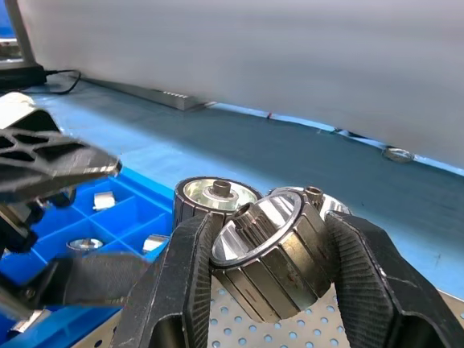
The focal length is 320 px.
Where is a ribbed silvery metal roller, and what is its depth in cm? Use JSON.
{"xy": [274, 251], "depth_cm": 8.3}
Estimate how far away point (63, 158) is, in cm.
11.0
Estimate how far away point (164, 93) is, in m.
0.772
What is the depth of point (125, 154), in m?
0.525
